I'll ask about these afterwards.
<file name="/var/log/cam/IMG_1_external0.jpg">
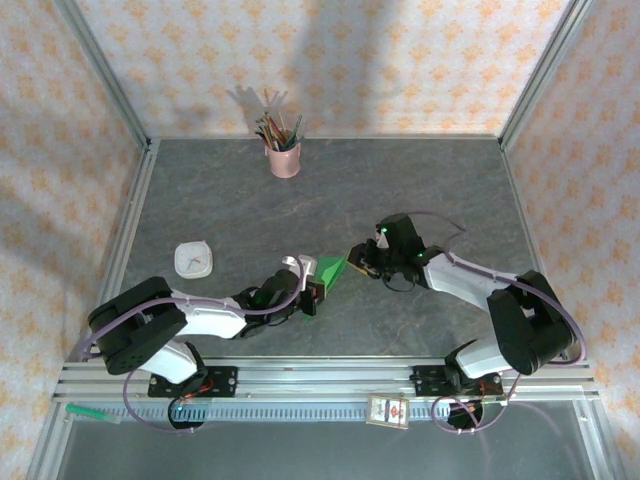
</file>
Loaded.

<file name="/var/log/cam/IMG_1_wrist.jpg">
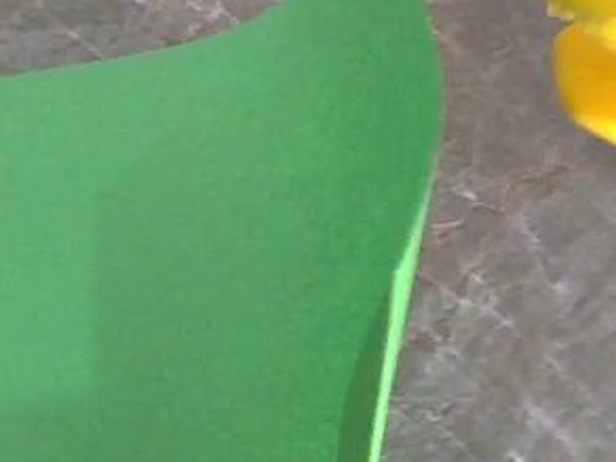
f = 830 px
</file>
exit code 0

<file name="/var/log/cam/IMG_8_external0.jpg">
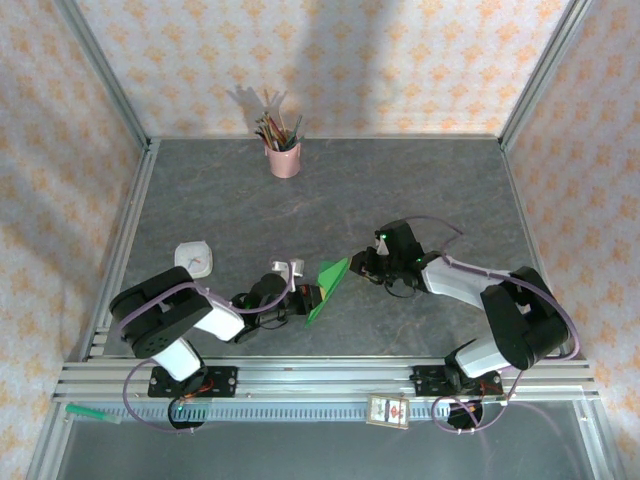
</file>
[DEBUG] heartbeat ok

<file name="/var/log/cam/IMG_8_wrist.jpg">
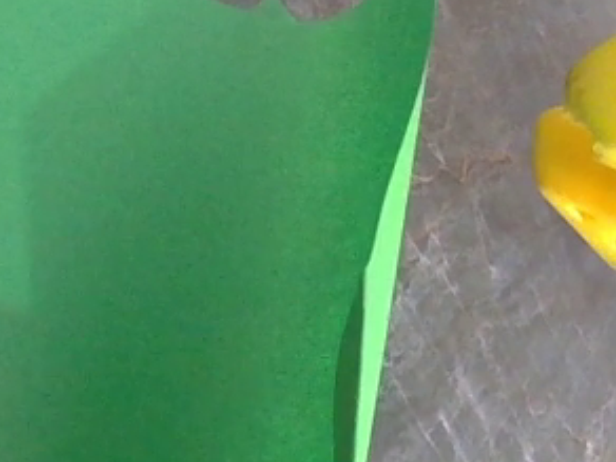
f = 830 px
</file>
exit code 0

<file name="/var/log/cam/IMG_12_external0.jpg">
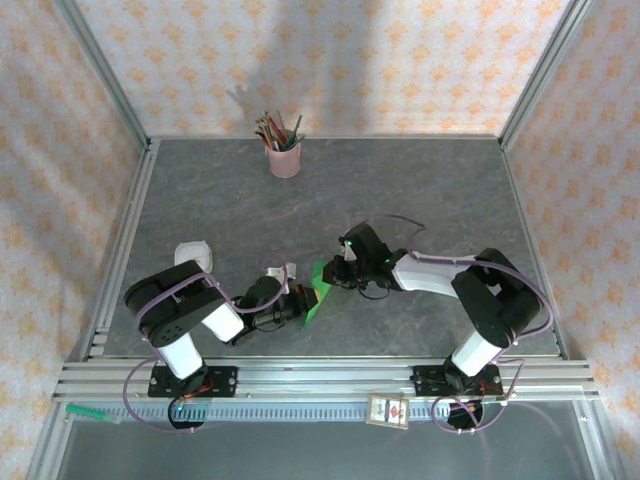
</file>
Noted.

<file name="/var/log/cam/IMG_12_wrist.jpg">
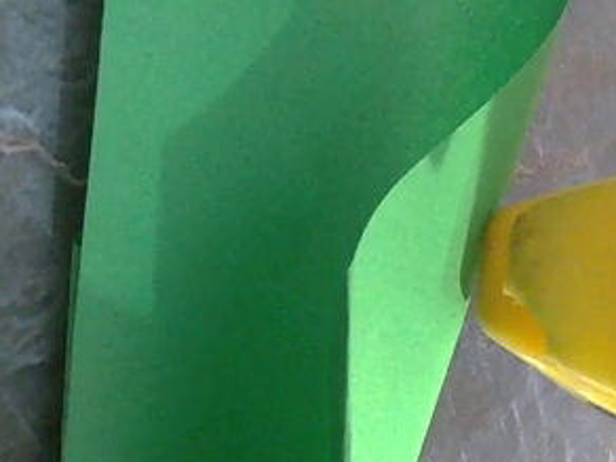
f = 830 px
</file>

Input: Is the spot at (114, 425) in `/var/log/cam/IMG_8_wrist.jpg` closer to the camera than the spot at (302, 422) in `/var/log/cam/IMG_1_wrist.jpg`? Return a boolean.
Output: true
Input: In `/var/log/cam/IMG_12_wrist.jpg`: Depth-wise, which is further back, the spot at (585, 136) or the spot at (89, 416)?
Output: spot at (585, 136)
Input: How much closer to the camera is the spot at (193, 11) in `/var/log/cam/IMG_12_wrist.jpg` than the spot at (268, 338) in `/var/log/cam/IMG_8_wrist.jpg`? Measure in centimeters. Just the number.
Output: 3.5
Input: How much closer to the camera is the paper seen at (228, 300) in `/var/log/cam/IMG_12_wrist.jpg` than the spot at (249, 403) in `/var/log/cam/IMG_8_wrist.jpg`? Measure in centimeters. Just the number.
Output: 3.0
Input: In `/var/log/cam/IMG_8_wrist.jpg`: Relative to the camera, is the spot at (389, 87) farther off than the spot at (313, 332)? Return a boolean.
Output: true
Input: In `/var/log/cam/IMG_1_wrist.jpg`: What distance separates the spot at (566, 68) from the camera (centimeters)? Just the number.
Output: 13.9
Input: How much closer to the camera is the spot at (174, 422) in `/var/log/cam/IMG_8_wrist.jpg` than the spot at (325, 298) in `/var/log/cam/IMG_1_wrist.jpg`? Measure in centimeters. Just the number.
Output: 4.7
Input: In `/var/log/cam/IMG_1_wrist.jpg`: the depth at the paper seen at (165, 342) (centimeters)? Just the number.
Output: 14.4
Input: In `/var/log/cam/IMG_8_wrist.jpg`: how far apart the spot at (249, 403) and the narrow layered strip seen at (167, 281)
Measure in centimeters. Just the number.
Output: 2.3
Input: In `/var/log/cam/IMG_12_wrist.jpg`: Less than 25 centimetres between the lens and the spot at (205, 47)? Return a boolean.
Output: true
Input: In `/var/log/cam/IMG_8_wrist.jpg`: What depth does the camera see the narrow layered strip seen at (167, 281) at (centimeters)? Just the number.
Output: 12.4
